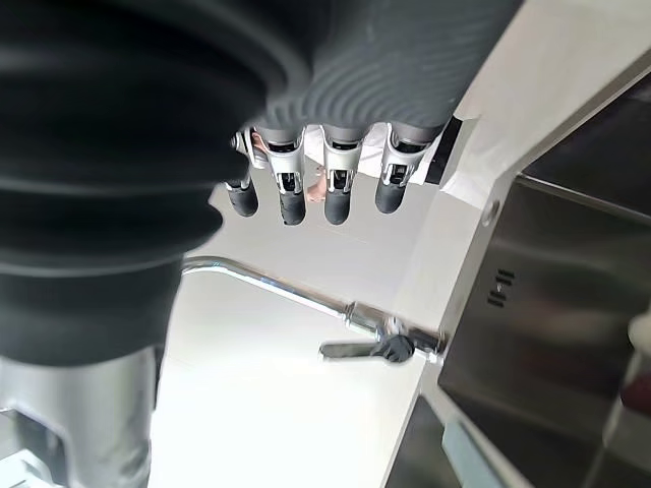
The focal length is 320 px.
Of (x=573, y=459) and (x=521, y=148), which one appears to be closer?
(x=573, y=459)

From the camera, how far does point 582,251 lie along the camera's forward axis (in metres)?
0.426

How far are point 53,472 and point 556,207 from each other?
21.41 inches

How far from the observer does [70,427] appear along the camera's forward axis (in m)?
0.064

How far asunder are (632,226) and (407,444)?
42.4cm

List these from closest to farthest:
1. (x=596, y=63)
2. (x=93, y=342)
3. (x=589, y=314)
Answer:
(x=93, y=342), (x=596, y=63), (x=589, y=314)

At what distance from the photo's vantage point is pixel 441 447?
460 millimetres

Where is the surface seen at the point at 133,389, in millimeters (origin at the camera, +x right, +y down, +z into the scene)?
(-38, 28, 69)

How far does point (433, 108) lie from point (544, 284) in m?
0.450

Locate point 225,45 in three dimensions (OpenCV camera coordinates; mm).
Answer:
(-14, -35, 53)

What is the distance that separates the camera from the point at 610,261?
419 millimetres

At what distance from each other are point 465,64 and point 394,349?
407 mm

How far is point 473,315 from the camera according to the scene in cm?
43.8

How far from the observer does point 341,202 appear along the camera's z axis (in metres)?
0.200

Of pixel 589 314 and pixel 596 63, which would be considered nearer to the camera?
pixel 596 63

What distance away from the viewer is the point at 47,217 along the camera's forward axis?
4.9cm

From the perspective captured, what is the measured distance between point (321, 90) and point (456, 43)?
0.029 metres

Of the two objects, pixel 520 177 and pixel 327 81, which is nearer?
pixel 327 81

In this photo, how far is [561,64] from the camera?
1.429ft

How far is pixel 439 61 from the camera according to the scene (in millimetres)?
69

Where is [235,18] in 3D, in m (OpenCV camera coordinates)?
(-0.012, -0.040, 0.054)

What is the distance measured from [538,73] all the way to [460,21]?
61.1cm

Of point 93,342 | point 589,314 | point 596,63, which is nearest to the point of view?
point 93,342
